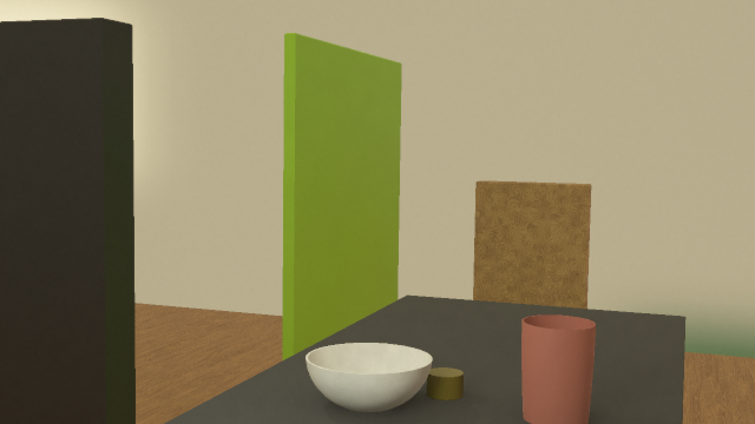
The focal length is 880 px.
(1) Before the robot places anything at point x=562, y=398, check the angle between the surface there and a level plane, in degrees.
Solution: 87
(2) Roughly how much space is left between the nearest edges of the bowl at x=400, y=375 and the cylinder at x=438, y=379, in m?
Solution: 0.012
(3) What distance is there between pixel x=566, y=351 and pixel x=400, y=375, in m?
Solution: 0.196
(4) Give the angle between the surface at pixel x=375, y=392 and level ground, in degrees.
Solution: 63
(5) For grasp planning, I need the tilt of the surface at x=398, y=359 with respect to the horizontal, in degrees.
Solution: 69
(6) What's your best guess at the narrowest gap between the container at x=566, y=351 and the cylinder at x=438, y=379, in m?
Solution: 0.092
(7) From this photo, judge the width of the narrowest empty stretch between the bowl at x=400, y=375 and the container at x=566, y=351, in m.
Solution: 0.111
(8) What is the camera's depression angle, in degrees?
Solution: 5
